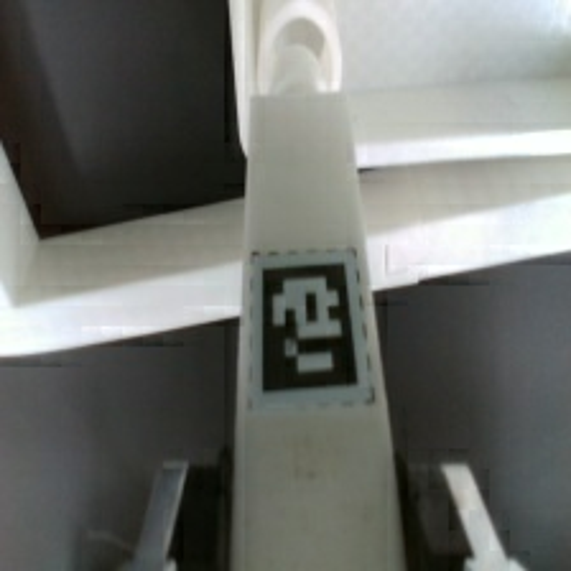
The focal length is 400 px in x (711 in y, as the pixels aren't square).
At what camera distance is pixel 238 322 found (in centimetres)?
25.3

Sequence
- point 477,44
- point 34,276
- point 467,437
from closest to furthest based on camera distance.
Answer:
point 477,44 < point 34,276 < point 467,437

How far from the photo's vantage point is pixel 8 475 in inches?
12.32

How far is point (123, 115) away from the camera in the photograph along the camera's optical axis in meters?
0.198

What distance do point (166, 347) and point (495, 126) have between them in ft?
0.655

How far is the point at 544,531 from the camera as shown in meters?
0.357

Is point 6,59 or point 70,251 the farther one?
point 70,251

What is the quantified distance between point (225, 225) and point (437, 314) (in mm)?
135

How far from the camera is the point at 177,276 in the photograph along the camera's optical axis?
20.0 centimetres

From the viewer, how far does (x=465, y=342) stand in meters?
0.261

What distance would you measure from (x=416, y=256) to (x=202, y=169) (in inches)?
4.36

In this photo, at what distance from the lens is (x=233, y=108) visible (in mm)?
196

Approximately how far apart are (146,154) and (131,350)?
8.8cm

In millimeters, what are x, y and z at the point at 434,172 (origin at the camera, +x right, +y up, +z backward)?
(70, 29, -194)

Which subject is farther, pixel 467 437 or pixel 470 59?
pixel 467 437

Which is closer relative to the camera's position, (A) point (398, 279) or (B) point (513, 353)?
(A) point (398, 279)

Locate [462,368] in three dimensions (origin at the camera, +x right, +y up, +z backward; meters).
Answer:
(0.116, -0.033, -0.271)

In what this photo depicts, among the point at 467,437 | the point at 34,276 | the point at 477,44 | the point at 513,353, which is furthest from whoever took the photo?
the point at 467,437

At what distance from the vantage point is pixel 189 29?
0.181m

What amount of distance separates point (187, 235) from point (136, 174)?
0.104 feet

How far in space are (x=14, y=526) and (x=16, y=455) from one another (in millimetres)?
66

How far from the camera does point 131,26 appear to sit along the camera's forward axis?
0.181 meters

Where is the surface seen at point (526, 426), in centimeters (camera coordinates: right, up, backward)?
(17.4, -6.0, -29.6)
